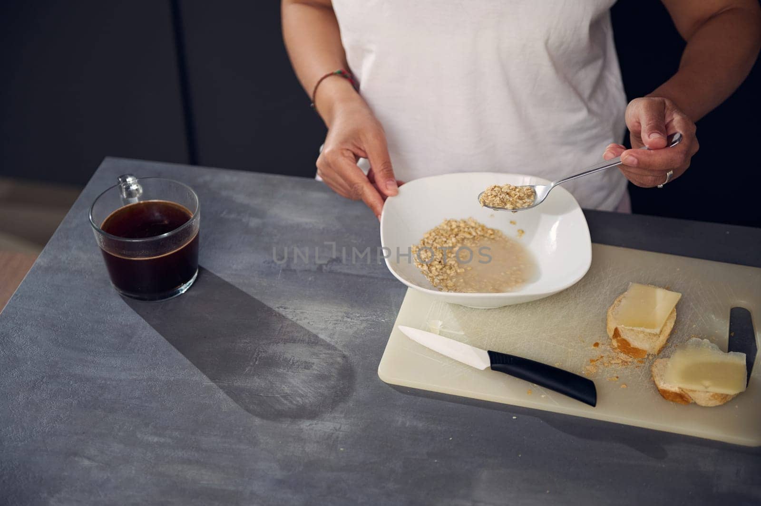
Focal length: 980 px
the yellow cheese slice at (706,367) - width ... 3.9 centimeters
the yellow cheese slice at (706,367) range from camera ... 76.9 centimeters
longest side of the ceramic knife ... 16.6 centimeters
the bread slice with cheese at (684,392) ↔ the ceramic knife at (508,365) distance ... 13.8 centimeters
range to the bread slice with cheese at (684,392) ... 76.7 centimeters
